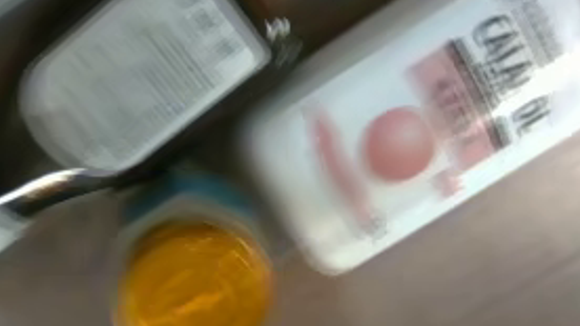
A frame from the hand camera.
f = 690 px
Find the depth of the spot at (17, 129). Use inches. -> 6.8
What's the straight distance from the spot at (78, 263) over to the spot at (215, 99) (inches)? -> 3.3
How far off is the spot at (257, 148) from whoever took this picture (inches)? -> 7.7
How far does the camera sit from the spot at (215, 99) (inches)? -> 7.1
what's the gap in depth from the spot at (303, 198) to the spot at (417, 312)
Use inches. -> 2.4
distance from camera to the spot at (9, 22) (inches)? -> 7.7
